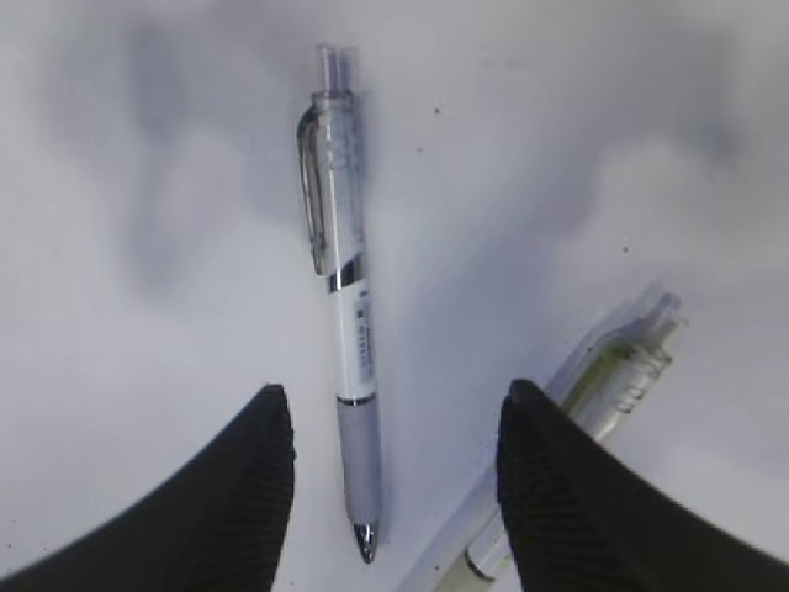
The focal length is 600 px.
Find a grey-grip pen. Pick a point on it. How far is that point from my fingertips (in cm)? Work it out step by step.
Where the fingertips would meet: pixel (390, 398), depth ≈ 12.1 cm
Grey-grip pen: pixel (347, 321), depth ≈ 17.0 cm
Forward = object depth − fingertip depth = 17.0 − 12.1 = 4.9 cm
Right of the fingertips ≈ -1.3 cm
Down from the fingertips ≈ -1.2 cm
Total distance = √(forward² + right² + down²) = √(4.9² + (-1.3)² + (-1.2)²) = 5.2 cm
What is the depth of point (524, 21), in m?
0.156
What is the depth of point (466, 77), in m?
0.160
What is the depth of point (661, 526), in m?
0.071
